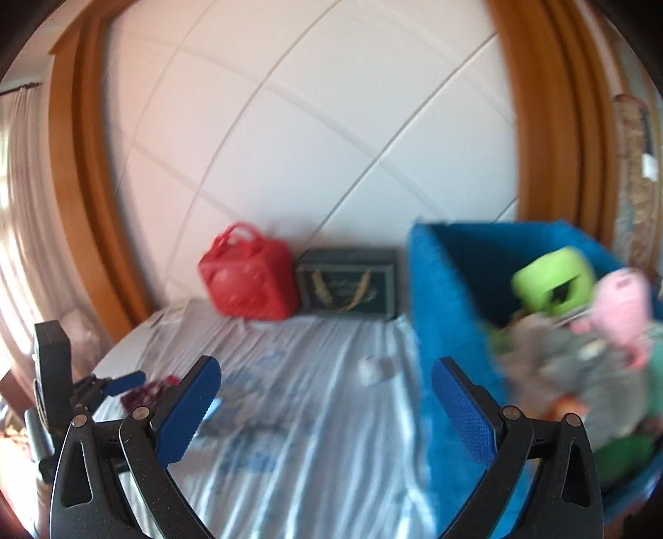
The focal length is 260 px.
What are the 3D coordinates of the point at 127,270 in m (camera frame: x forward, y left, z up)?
(0.808, 0.818, 0.050)

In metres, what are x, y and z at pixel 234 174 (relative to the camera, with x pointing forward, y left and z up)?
(0.707, 0.291, 0.339)

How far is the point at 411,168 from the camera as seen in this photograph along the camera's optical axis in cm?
65.1

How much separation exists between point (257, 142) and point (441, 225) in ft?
1.85

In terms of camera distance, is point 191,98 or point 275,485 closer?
point 275,485

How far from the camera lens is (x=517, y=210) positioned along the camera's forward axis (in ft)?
1.97

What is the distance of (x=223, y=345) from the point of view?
69.9 centimetres

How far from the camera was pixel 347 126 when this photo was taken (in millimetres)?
614

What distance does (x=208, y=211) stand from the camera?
2.535 feet

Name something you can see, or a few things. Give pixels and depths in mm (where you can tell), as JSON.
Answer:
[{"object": "large bright blue fabric bin", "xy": [451, 299], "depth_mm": 267}, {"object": "dark marking", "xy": [560, 292]}, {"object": "pink soft toy", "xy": [621, 307]}]

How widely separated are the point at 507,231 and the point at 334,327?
52.0 cm

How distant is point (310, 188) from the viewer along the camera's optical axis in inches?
28.09

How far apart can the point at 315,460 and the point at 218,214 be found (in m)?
0.76

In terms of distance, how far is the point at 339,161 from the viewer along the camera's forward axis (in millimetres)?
666

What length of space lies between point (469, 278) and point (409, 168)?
353 millimetres

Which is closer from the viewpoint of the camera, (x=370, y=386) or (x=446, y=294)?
(x=446, y=294)

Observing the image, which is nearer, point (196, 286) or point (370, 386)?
point (370, 386)

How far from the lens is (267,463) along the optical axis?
0.37m
